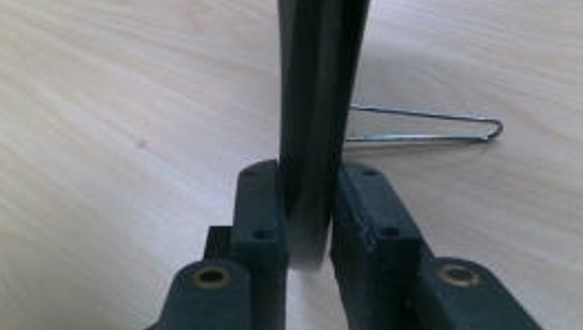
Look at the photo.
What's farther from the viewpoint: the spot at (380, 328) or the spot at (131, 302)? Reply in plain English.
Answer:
The spot at (131, 302) is the farther one.
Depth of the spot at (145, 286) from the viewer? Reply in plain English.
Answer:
Somewhere near 20.0 cm.
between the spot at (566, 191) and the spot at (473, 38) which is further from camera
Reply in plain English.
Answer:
It's the spot at (473, 38).
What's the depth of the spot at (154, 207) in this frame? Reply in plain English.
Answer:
The depth is 22.6 cm.
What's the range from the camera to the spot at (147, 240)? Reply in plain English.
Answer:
I'd say 21.4 cm.
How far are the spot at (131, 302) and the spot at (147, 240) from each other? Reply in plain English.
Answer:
2.9 cm
